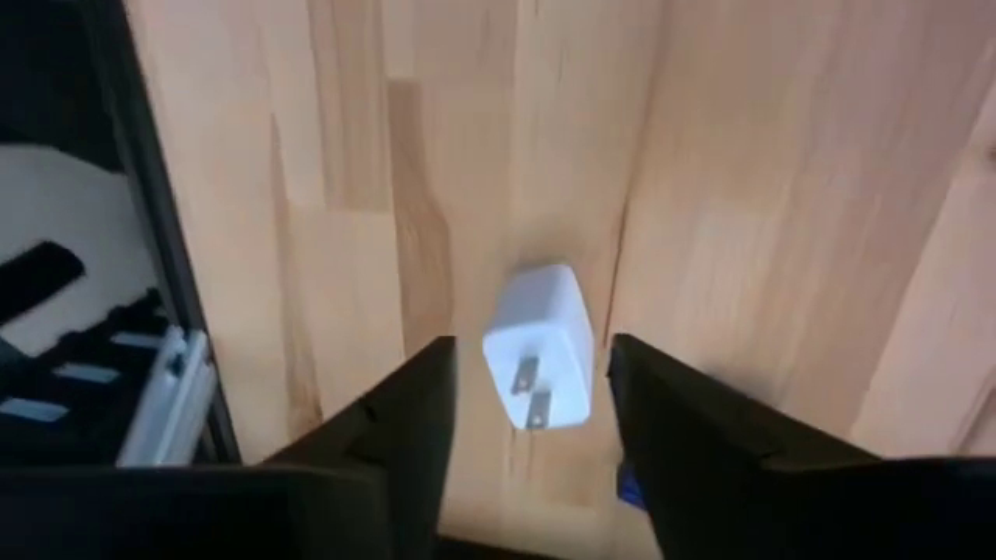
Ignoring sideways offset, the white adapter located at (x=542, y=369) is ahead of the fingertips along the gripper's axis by 43 millimeters.
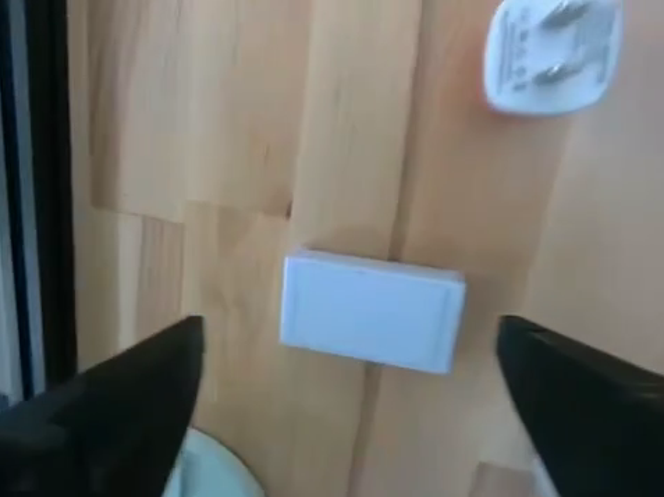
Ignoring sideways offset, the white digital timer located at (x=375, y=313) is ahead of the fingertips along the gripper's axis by 50 millimeters.
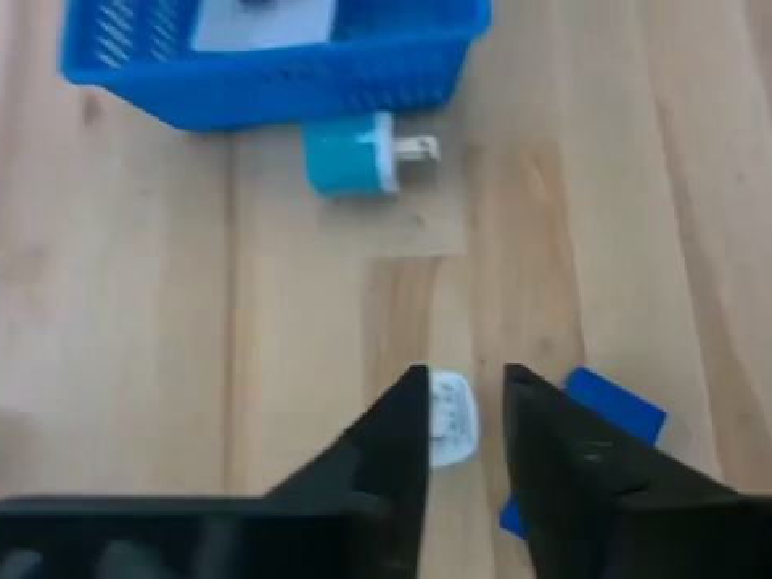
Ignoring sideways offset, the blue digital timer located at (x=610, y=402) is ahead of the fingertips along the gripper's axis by 66 millimeters.
